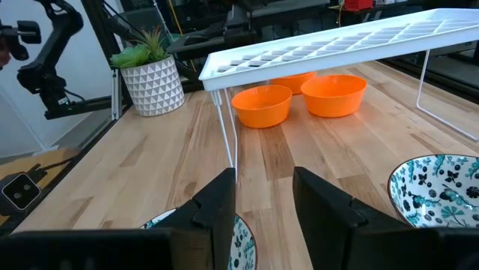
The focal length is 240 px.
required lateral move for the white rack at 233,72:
left
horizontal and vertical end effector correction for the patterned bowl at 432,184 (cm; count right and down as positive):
[+17, +7]
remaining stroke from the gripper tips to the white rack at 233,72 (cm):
17
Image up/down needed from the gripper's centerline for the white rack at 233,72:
up
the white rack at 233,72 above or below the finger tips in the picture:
above
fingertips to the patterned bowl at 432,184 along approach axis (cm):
11
